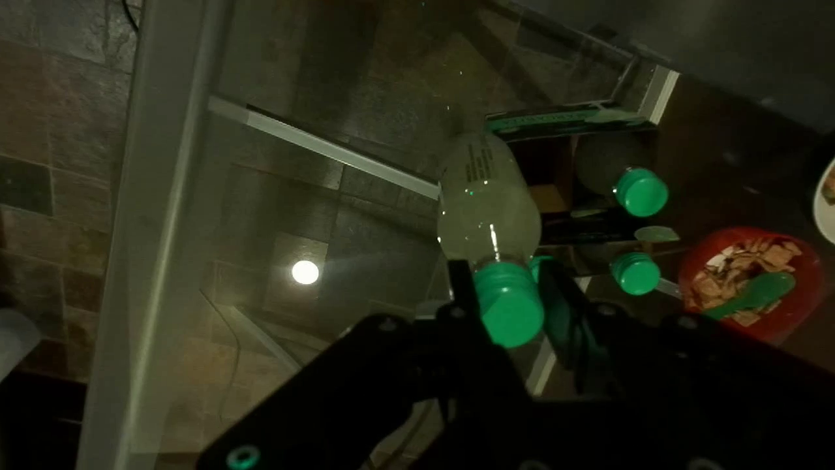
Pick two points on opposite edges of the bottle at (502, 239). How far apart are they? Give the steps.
Physical size ≈ 4.6 cm
Edges: (439, 241), (539, 238)
Size in the image = √((539 − 439)² + (241 − 238)²) = 100 px
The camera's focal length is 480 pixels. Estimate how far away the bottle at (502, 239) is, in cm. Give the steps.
Distance = focal length × physical size ÷ size in the image = 480 × 4.6 ÷ 100 = 22.1 cm
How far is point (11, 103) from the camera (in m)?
1.256
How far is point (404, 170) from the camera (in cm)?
48.2
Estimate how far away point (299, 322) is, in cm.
57.9
